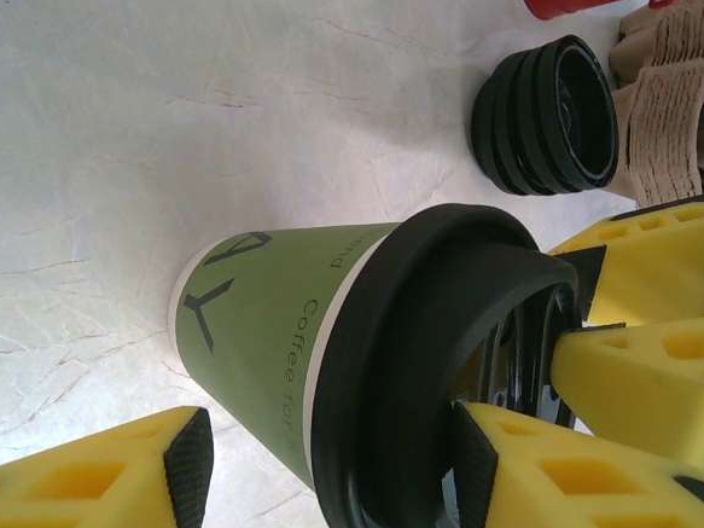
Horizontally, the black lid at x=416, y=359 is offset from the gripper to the right.
